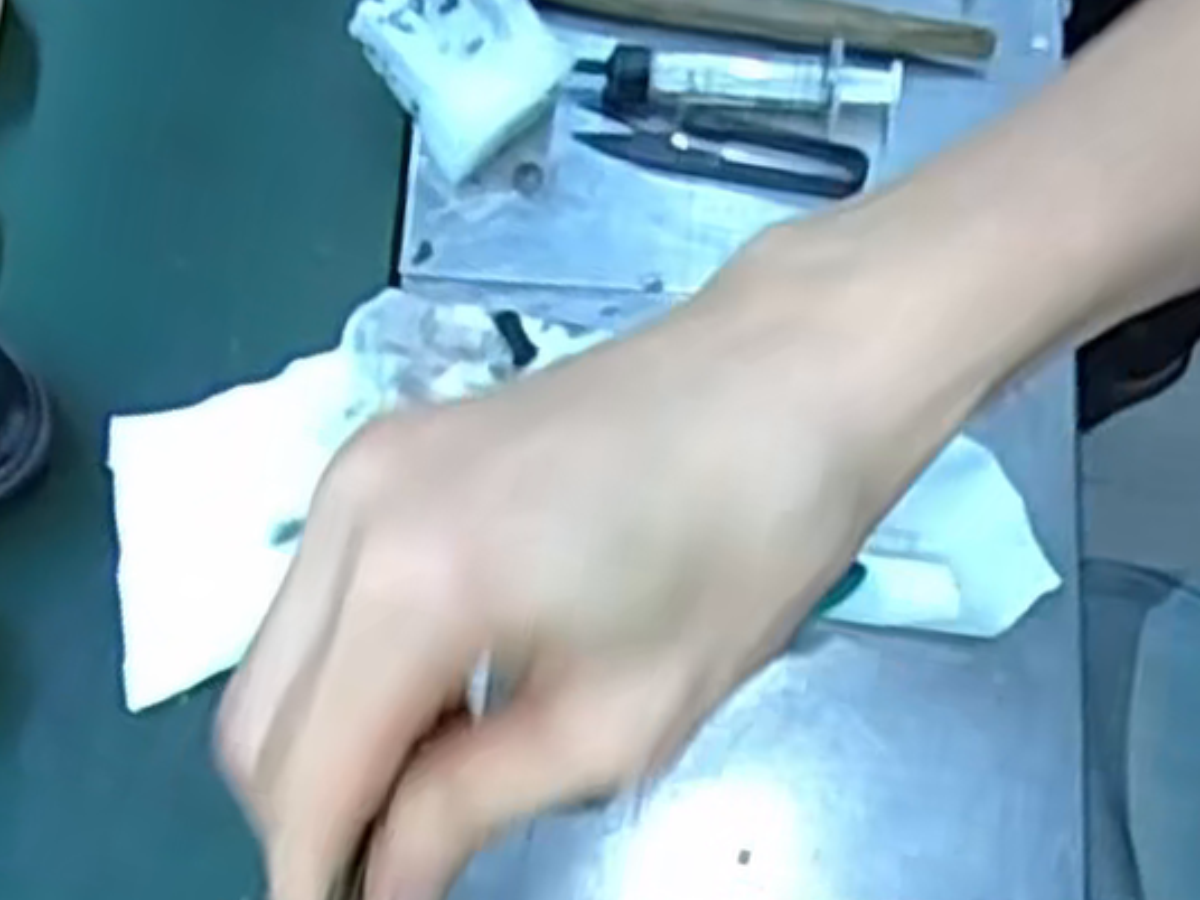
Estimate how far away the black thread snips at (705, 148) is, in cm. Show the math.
Edge pixels: (581, 133), (866, 181)
Physical size: about 10.1 cm
Size in the image = sqrt((866 - 581)^2 + (181 - 133)^2) = 289 px
Focal length: about 1670 px
Distance from the camera = focal length * physical size / size in the image = 1670 * 10.1 / 289 = 58.4 cm
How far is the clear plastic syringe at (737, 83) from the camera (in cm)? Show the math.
Edge pixels: (567, 75), (897, 102)
Physical size: about 11.6 cm
Size in the image = sqrt((897 - 567)^2 + (102 - 75)^2) = 331 px
Distance from the camera = focal length * physical size / size in the image = 1670 * 11.6 / 331 = 58.5 cm
